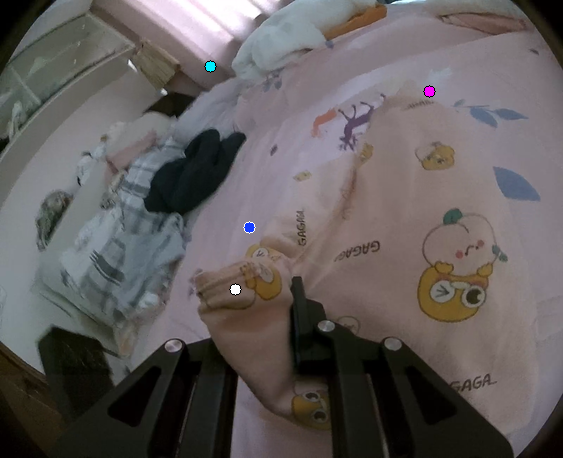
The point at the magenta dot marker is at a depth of 186 mm.
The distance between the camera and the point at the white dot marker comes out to 69 mm.
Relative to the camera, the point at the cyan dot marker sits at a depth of 1053 mm.
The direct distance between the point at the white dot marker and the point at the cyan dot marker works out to 1542 mm.
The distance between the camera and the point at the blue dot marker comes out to 288 mm.
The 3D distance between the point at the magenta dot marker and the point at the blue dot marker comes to 310 mm.
